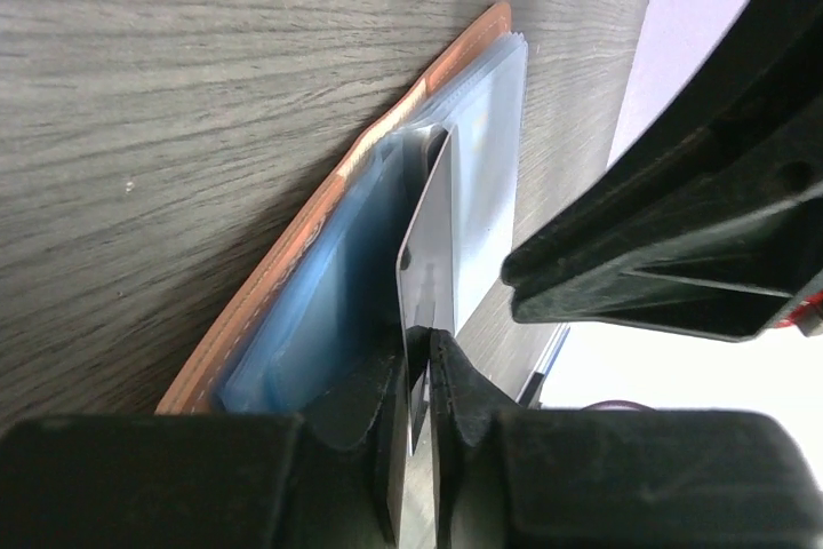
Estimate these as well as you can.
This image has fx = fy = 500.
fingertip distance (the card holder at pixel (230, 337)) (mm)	77
